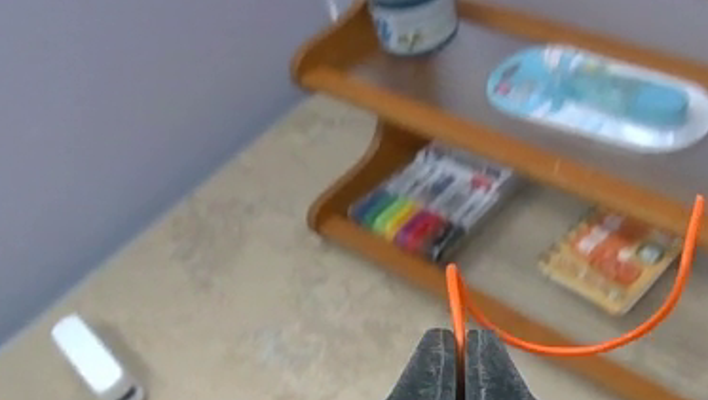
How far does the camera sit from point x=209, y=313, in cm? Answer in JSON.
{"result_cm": 73.8}
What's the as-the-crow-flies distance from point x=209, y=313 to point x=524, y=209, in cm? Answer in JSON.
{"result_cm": 29.0}
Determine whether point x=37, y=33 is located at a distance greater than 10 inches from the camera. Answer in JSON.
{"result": true}
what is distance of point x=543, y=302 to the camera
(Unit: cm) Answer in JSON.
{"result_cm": 63.7}
